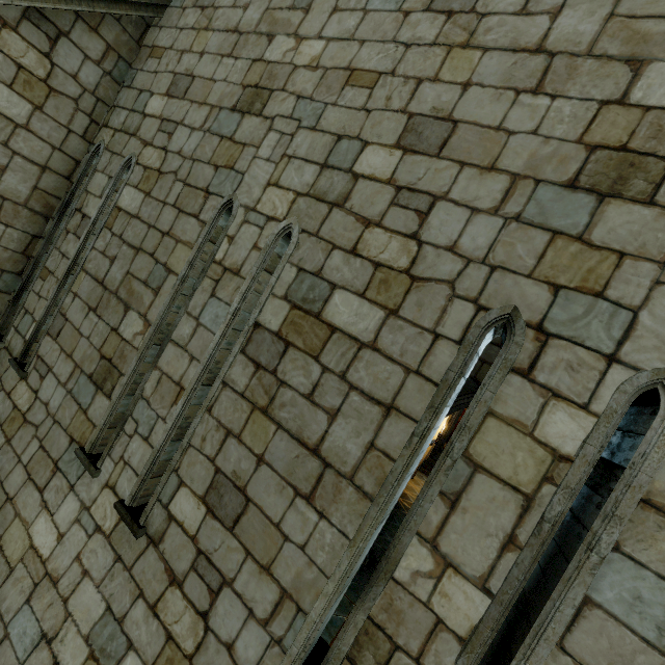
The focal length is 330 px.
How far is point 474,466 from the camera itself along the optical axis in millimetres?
2404

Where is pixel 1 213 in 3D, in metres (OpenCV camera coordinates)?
(-5.02, -1.80, 5.04)

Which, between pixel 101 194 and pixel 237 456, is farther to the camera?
pixel 101 194

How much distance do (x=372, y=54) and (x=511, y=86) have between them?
1538 mm

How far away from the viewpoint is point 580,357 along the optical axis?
2.28 meters

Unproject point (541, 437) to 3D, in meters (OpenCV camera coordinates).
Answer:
(1.43, 0.72, 2.27)

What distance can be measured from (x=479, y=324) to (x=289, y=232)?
6.97ft

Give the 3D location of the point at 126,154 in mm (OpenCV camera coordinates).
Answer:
(-3099, -2678, 4996)

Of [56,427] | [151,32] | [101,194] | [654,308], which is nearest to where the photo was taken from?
[654,308]

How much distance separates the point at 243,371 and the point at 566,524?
117 inches

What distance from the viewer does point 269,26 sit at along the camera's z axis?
4.25 meters

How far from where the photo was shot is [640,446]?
2088 millimetres

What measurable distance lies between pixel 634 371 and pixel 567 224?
3.65 feet

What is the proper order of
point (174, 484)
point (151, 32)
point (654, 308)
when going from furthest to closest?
point (151, 32) → point (174, 484) → point (654, 308)

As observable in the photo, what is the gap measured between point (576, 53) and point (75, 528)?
6701mm

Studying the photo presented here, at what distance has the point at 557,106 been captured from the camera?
8.70ft

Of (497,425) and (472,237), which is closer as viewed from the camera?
(497,425)

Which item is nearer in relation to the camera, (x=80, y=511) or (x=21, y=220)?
(x=80, y=511)

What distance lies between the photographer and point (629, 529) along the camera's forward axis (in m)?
2.01

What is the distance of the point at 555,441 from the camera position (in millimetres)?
2240

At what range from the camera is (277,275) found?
11.2 ft

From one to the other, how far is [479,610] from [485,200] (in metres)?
3.01

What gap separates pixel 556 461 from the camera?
2.22 metres
